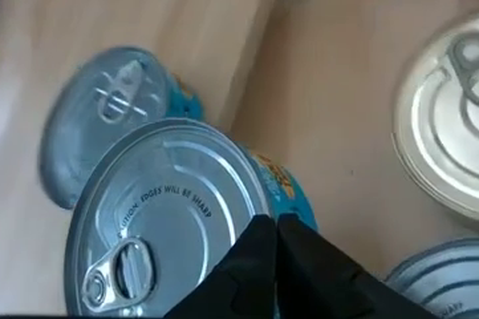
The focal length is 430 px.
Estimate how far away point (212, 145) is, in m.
0.130
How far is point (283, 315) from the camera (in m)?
0.092
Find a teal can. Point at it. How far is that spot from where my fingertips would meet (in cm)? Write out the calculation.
Where the fingertips would meet: at (273, 238), depth ≈ 11.0 cm
Teal can: at (158, 233), depth ≈ 13.1 cm
Ahead = object depth - fingertip depth = 13.1 - 11.0 = 2.1 cm
Right of the fingertips ≈ -3.3 cm
Down from the fingertips ≈ 0.2 cm
Total distance = sqrt(ahead^2 + right^2 + down^2) = sqrt(2.1^2 + (-3.3)^2 + 0.2^2) = 3.9 cm
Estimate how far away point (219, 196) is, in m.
0.124
